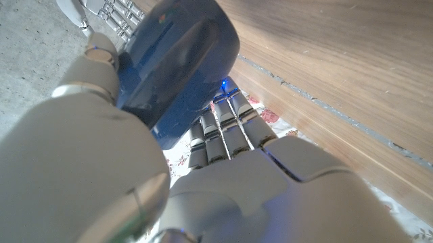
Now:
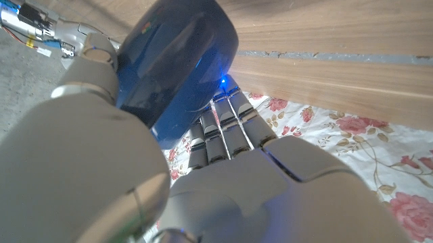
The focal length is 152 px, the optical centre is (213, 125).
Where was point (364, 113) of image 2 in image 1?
[338, 156]
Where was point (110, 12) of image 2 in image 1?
out of view
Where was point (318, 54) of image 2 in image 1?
[316, 99]
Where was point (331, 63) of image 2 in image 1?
[324, 111]
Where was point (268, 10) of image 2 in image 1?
[284, 44]
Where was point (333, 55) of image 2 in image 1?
[328, 106]
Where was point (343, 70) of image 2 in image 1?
[333, 121]
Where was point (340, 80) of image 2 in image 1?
[328, 126]
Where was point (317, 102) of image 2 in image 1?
[304, 130]
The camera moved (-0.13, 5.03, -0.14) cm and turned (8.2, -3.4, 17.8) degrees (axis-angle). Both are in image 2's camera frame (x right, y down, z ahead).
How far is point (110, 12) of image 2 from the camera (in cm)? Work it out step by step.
In image 1: out of view, so can't triangulate
Estimated depth ≈ 41.9 cm
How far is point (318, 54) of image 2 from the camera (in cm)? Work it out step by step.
In image 1: (316, 99)
Lens distortion: small, but non-square pixels can throw off triangulation
Estimated depth ≈ 24.6 cm
